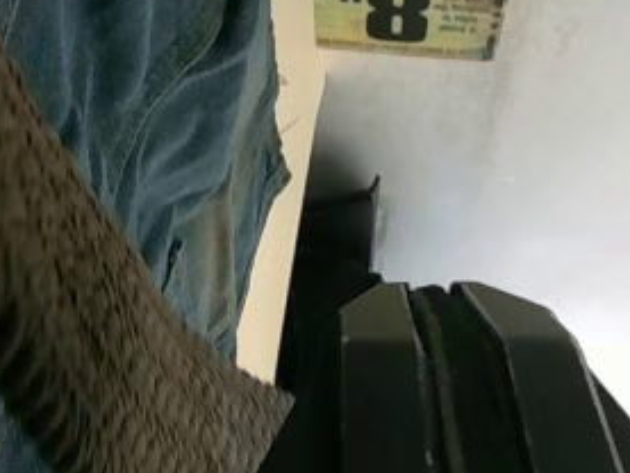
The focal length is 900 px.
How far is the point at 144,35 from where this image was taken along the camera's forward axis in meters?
0.283

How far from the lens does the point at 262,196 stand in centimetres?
57.1

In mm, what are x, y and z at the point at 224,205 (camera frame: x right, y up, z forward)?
(-43, 14, 435)

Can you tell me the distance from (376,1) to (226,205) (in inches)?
16.07

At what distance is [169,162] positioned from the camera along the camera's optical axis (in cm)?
33.3

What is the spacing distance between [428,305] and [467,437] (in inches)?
0.70

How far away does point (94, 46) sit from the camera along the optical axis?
10.48 inches

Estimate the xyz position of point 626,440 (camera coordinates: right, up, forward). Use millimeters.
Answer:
(24, -16, 66)

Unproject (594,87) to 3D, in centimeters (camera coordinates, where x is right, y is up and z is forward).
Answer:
(27.7, 14.7, 88.5)

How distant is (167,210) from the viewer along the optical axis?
1.137 ft

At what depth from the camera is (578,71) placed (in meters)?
0.869

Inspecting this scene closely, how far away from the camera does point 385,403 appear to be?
69 millimetres

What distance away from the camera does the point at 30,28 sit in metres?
0.214

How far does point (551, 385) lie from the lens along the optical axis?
6.9 cm
